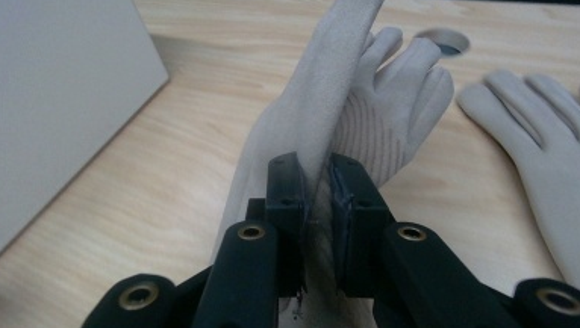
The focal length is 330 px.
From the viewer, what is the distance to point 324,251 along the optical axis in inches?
3.54

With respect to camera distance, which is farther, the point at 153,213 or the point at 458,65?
the point at 458,65

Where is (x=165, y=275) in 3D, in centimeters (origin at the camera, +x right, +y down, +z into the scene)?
(-7.7, 6.9, 19.9)

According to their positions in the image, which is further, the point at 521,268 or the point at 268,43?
the point at 268,43

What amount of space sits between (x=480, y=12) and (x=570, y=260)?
0.270 metres

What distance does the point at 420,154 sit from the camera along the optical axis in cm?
23.5

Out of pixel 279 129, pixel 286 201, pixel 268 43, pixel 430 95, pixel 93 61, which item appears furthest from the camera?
pixel 268 43

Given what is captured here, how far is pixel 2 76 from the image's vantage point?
19.5 cm

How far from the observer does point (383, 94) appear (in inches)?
6.08

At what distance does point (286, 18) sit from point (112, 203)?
0.273 meters

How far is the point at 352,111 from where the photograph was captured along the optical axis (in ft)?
0.463

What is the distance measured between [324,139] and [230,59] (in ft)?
0.883

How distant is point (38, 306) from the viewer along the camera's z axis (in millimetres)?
195

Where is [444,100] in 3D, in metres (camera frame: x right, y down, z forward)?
(0.074, -0.030, 0.160)

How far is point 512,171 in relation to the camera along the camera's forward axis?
0.716 feet

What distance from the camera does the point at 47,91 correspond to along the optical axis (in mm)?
222

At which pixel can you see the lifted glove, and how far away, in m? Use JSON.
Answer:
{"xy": [323, 130], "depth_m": 0.100}

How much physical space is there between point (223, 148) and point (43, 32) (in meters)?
0.141
